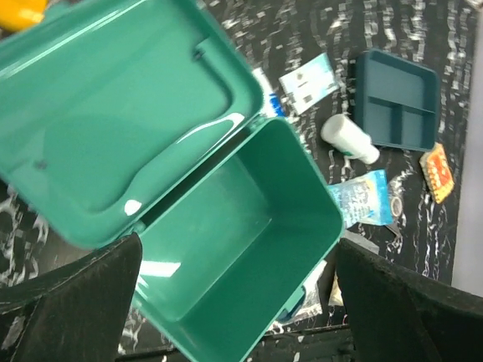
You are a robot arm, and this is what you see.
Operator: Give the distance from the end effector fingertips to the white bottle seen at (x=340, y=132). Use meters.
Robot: approx 0.378 meters
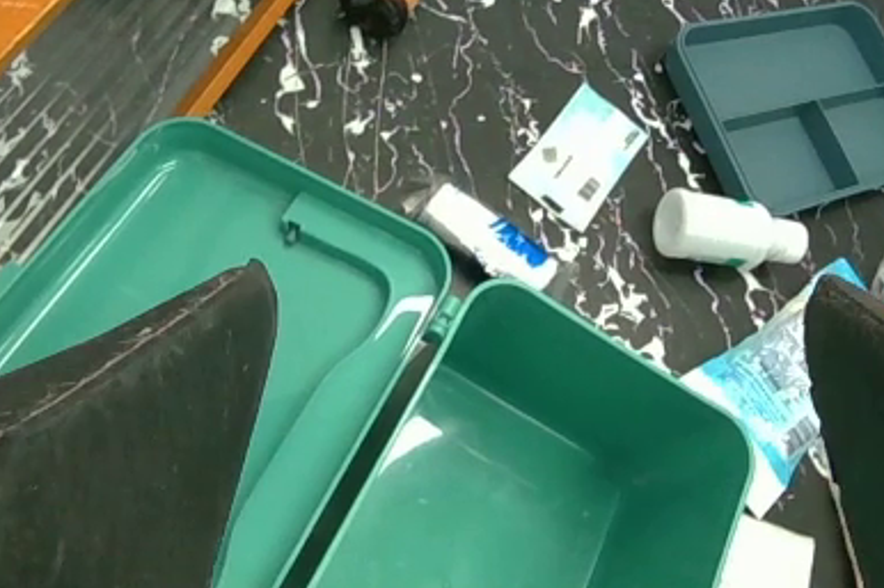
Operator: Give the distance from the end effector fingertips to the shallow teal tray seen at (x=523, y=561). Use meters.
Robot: approx 0.373 meters
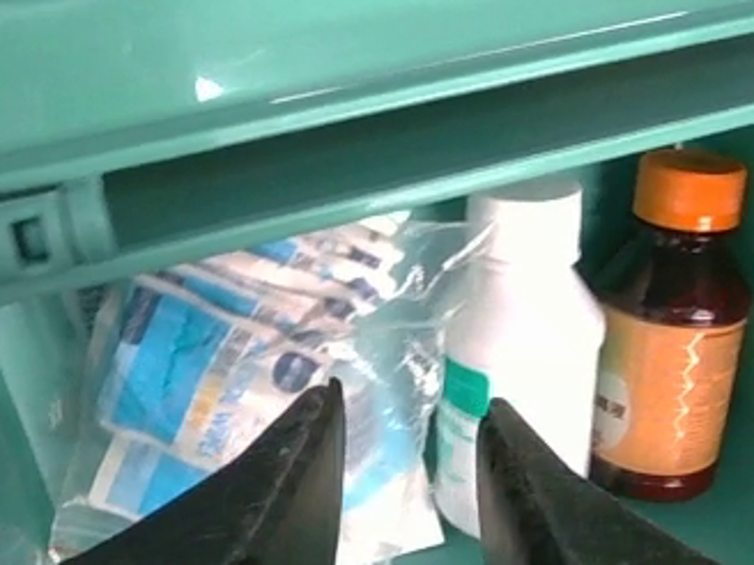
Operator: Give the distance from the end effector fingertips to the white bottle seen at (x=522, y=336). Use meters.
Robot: approx 0.085 meters
